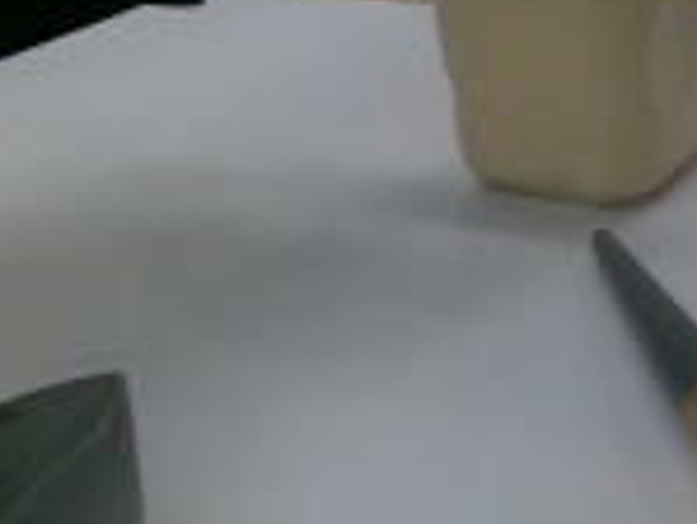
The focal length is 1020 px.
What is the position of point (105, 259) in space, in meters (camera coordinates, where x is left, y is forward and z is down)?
(0.086, 0.394, 0.000)

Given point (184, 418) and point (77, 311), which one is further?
point (77, 311)

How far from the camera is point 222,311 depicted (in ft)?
1.115

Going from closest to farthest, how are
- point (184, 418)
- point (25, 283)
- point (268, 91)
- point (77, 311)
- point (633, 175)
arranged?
1. point (184, 418)
2. point (633, 175)
3. point (77, 311)
4. point (25, 283)
5. point (268, 91)

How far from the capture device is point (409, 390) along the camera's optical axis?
27.9 cm

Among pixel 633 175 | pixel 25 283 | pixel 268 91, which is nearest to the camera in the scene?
pixel 633 175

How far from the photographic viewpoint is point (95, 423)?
0.085 metres

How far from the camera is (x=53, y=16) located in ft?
3.718

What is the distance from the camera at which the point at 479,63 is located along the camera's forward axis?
34.4cm

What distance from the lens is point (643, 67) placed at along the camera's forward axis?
1.043ft

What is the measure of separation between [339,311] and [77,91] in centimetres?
31.3

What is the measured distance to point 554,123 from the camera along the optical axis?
335 mm

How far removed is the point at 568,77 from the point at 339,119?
0.168 metres

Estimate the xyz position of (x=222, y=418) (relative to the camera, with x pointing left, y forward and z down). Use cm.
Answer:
(3.3, 28.7, 4.3)

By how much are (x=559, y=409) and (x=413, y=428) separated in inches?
1.50

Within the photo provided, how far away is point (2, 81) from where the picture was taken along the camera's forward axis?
2.066ft

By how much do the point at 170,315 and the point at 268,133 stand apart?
0.151m

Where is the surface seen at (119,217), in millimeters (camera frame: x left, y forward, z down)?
(87, 426, -17)

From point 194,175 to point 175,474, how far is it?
0.666 feet

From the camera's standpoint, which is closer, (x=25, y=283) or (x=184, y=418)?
(x=184, y=418)

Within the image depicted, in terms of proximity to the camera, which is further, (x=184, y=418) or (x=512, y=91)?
(x=512, y=91)

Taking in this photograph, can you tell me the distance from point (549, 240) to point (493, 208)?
0.035 meters

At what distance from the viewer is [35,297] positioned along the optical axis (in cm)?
37.7
